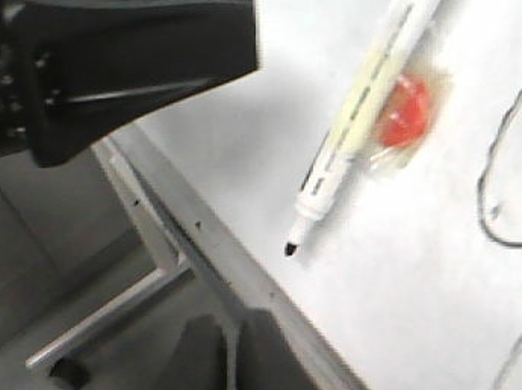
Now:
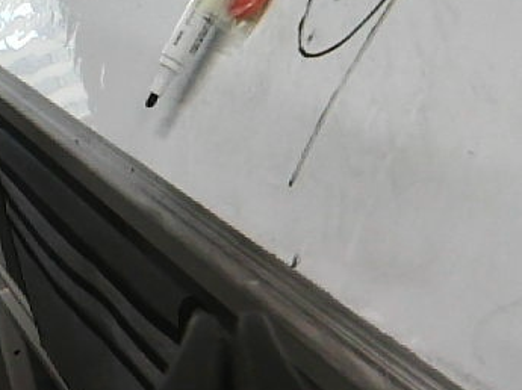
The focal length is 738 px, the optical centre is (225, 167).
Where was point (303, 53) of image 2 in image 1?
[486, 232]
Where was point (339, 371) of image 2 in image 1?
out of view
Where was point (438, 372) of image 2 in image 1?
out of view
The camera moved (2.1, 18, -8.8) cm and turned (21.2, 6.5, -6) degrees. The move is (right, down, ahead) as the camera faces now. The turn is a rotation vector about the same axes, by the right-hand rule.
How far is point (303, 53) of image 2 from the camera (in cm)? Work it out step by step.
Match in image 1: (486, 232)
Lens distortion: small
Corrected for the turn = (486, 232) rotated by (-21.2, -6.5, 6) degrees = (395, 549)
Disparity in y = 549 - 53 = 496 px
Pixels from centre = 549 - 167 = 382 px
Depth = (focal length × move down - pixels from centre × move ahead) / disparity = (738 × 18 - 382 × (-8.8)) / 496 = (13284 - (-3361.6)) / 496 = 16645.6 / 496 = 33.6 cm
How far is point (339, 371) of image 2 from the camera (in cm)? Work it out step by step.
Match in image 1: out of view, so can't triangulate
Estimated depth ≈ 25.2 cm
